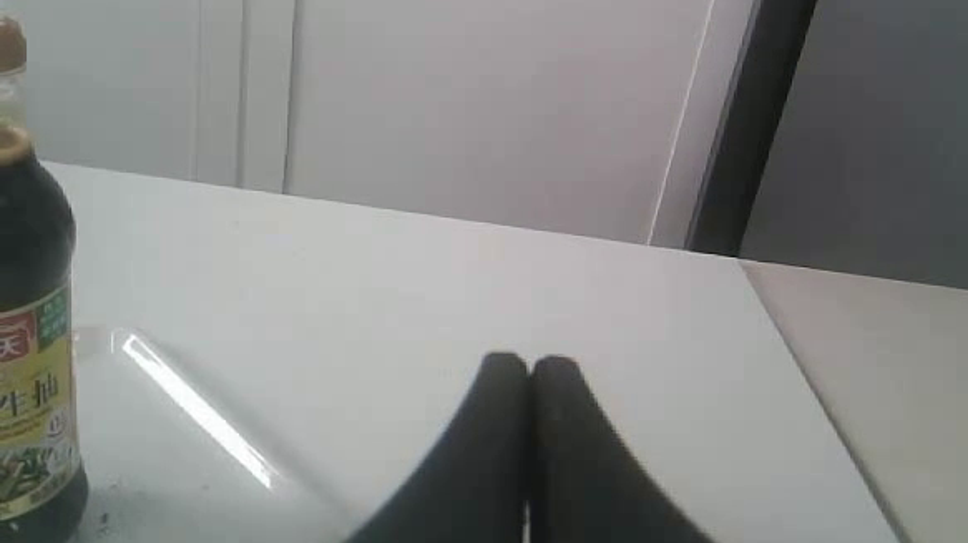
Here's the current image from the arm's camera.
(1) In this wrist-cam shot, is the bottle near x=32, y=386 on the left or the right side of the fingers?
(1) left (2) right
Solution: 1
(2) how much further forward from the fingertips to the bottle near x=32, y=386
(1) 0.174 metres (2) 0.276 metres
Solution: 1
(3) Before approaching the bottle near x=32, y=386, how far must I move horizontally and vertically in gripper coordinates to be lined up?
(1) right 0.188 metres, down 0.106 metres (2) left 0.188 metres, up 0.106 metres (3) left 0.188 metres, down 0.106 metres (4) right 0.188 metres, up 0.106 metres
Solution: 3
